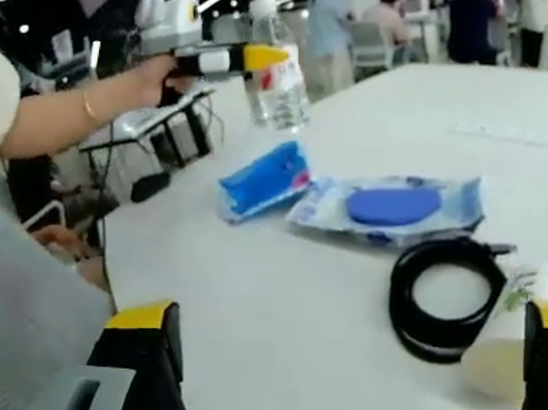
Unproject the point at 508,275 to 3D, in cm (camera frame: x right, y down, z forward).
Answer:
(19.2, 6.7, 19.7)

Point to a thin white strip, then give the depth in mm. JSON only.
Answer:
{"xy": [531, 138], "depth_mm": 346}

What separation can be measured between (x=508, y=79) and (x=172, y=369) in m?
0.952

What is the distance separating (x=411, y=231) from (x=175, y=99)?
0.332 metres

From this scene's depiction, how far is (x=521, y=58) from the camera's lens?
1.596 meters

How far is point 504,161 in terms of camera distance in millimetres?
328

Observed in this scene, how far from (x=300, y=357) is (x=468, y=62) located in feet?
8.105

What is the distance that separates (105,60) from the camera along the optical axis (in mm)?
3744

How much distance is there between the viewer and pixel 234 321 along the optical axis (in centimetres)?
27.0

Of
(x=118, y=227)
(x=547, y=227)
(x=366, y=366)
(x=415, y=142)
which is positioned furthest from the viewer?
(x=118, y=227)

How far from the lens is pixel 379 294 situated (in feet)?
0.793

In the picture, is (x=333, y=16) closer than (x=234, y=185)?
No

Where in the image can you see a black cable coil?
(448, 294)

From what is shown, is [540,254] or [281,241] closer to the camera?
[540,254]

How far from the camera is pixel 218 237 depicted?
399 mm

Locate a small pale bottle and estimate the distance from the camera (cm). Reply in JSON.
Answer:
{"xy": [515, 337], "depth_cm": 10.5}

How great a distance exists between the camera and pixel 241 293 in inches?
11.81

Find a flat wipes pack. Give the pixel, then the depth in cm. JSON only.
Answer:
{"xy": [386, 208], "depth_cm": 31.3}

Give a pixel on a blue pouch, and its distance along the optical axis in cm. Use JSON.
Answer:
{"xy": [264, 179], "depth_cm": 42.9}

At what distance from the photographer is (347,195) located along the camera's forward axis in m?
0.370

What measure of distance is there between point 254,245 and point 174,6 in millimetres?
301

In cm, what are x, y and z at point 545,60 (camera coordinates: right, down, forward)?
(122.4, -66.3, 86.7)
